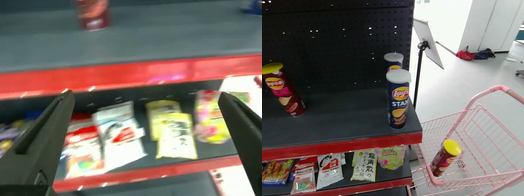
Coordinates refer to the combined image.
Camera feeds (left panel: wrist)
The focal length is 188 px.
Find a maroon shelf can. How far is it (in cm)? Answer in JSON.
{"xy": [93, 13], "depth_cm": 39.1}
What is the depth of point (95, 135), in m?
0.657
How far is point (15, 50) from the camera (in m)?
0.361
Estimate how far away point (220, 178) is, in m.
1.014
